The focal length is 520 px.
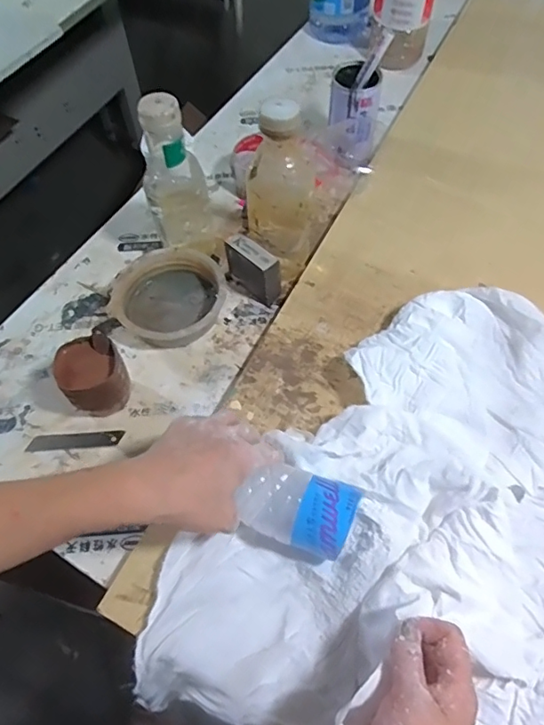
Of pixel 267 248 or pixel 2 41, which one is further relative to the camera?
pixel 2 41

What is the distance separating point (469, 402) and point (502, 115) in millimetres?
525

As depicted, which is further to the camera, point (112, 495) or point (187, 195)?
point (187, 195)

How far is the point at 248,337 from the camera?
611 millimetres

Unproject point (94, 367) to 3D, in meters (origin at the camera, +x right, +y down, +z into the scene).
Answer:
(-0.182, 0.005, 0.532)

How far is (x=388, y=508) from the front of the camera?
465mm

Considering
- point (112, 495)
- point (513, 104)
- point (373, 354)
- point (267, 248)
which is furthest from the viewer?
point (513, 104)

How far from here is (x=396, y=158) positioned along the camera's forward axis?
0.724 meters

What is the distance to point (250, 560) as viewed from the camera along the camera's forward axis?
46.9 centimetres

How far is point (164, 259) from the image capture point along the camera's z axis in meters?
0.641

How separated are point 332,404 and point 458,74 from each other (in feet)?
2.094

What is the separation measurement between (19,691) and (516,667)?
4.398 feet

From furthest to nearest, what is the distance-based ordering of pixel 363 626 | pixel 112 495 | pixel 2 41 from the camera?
pixel 2 41 → pixel 363 626 → pixel 112 495

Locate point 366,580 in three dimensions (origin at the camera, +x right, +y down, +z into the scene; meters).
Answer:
(0.079, 0.181, 0.432)

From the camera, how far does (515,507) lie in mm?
483

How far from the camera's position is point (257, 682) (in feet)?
1.388

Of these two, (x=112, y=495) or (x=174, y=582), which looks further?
(x=174, y=582)

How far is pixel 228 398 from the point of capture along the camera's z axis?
56.2cm

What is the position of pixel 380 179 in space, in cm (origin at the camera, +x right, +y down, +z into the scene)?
(14.7, -25.0, 70.7)

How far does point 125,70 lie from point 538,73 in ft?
4.231

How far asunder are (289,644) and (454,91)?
31.90 inches

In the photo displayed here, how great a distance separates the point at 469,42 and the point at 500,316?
553 millimetres

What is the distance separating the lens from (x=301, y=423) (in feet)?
1.773
